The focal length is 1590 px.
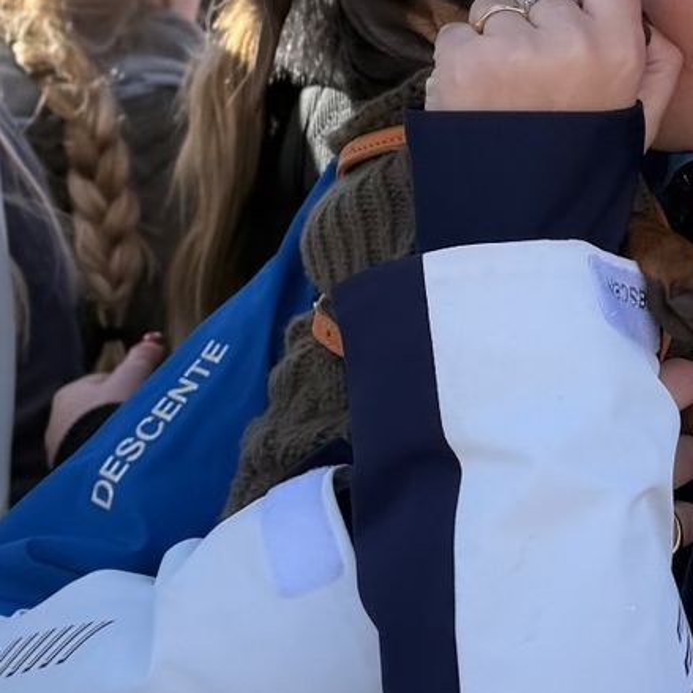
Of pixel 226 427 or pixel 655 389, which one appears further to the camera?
pixel 226 427

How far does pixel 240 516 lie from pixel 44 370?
1.48 m

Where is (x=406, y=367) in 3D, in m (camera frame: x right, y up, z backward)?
(0.05, -0.02, -1.23)

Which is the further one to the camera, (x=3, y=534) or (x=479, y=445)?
(x=3, y=534)

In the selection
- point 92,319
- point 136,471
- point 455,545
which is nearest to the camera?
point 455,545

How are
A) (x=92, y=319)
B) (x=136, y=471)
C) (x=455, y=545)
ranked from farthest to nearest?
1. (x=92, y=319)
2. (x=136, y=471)
3. (x=455, y=545)

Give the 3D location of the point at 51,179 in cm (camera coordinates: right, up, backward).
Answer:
(-58, 33, -321)

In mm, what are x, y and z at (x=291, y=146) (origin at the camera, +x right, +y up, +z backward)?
(-85, 313, -2496)

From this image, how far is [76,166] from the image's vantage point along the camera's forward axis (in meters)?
3.07

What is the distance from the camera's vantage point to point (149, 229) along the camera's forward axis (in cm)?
317

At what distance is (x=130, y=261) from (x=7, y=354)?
95 cm

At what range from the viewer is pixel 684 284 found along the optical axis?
1576mm

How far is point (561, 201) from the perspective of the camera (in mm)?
1248

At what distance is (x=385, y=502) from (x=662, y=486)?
0.21 metres

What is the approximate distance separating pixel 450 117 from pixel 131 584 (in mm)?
554

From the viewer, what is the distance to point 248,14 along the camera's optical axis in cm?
251

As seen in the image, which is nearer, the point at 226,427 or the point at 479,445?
the point at 479,445

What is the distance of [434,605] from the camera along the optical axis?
118cm

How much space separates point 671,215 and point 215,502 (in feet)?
2.01

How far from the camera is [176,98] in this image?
10.6 feet

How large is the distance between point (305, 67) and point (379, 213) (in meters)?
0.75

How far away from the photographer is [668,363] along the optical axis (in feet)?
5.10

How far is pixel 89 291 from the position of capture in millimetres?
3046
